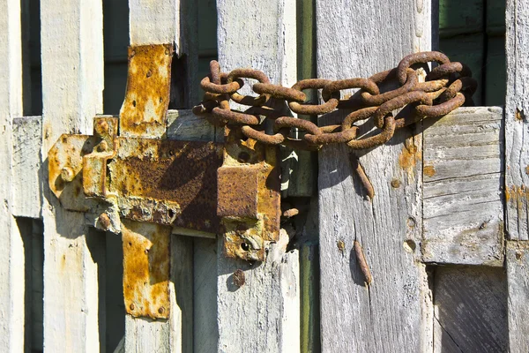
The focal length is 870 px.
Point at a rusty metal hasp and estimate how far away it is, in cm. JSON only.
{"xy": [164, 184], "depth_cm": 85.4}
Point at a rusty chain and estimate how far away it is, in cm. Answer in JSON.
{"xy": [357, 107], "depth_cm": 75.4}
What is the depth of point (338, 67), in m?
0.786
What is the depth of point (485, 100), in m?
1.097
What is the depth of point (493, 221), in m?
0.744
